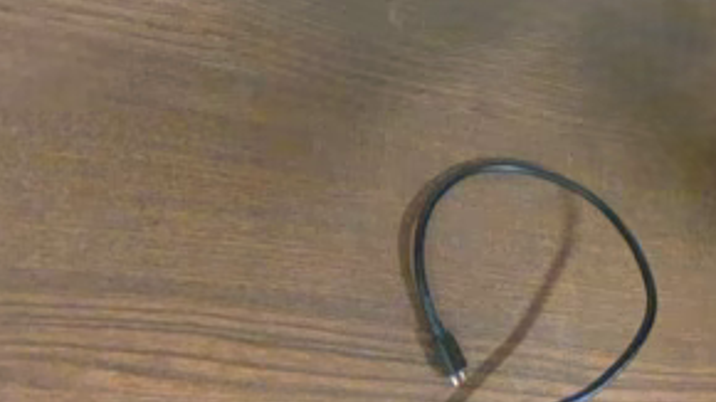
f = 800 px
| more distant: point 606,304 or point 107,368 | Point 606,304 |
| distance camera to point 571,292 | 47.1 centimetres |
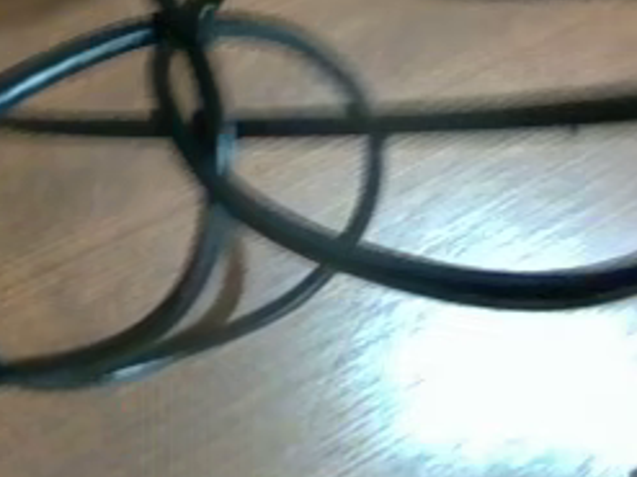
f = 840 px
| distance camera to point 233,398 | 26.5 centimetres |
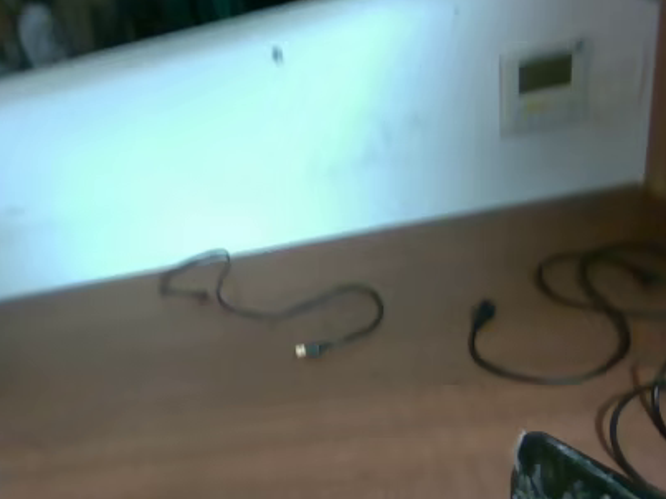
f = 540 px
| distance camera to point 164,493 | 54.4 centimetres |
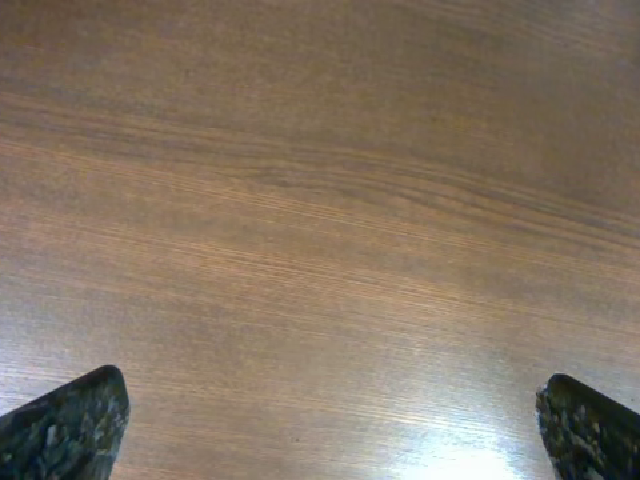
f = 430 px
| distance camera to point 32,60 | 33.6 centimetres |
